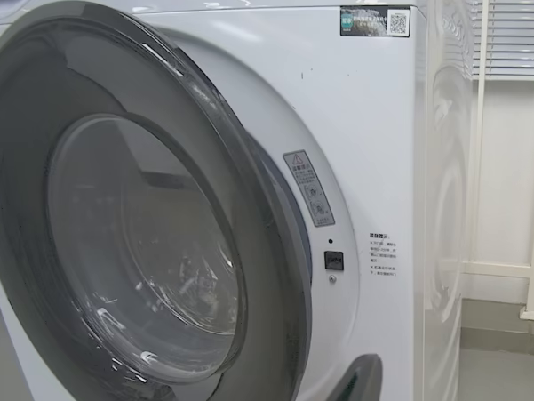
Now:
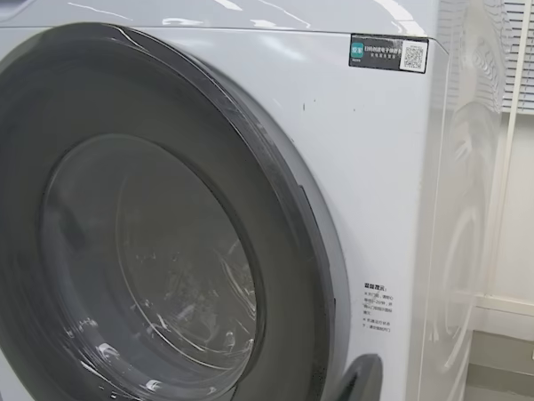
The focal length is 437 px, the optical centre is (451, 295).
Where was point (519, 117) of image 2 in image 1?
[487, 84]
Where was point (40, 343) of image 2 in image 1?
[62, 325]
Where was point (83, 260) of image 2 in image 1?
[93, 243]
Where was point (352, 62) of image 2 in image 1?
[343, 32]
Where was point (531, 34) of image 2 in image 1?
[493, 0]
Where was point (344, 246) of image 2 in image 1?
[346, 202]
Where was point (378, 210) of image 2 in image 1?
[375, 166]
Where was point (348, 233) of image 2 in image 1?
[349, 190]
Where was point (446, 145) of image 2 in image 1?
[430, 104]
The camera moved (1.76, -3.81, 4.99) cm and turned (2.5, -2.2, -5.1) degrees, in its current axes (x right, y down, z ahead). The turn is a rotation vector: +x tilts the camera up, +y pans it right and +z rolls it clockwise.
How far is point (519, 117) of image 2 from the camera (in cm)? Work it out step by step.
Match in image 1: (487, 84)
Lens distortion: small
Corrected for the turn = (487, 84) rotated by (-2.5, 2.2, 5.1) degrees = (521, 111)
Disparity in y = 111 - 117 = -6 px, too small to triangulate
Estimated depth: about 114.4 cm
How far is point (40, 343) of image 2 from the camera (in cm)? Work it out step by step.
Match in image 1: (62, 325)
Lens distortion: too large to triangulate
Estimated depth: about 49.8 cm
